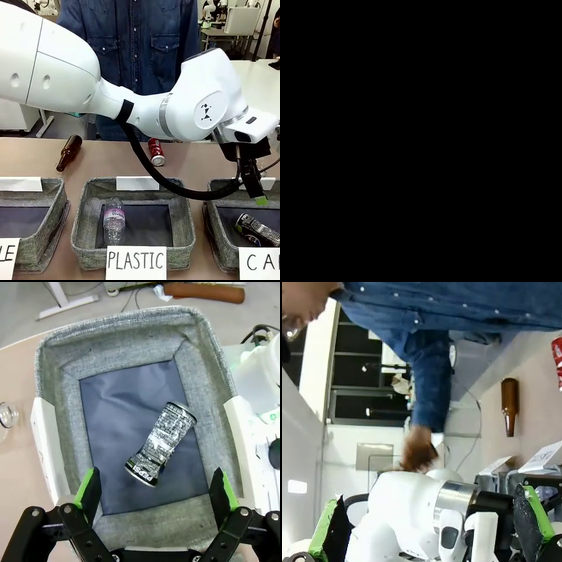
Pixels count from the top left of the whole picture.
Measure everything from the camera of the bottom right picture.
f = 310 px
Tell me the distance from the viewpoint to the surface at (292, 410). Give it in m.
Its depth is about 4.041 m.
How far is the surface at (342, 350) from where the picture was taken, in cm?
About 599.0 cm from the camera.
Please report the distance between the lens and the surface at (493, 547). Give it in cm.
The camera is 35.1 cm from the surface at (493, 547).
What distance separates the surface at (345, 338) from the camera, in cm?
Roughly 607.5 cm.
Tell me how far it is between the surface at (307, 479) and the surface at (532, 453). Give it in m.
My estimate is 4.308 m.
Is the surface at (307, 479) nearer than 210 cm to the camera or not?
no
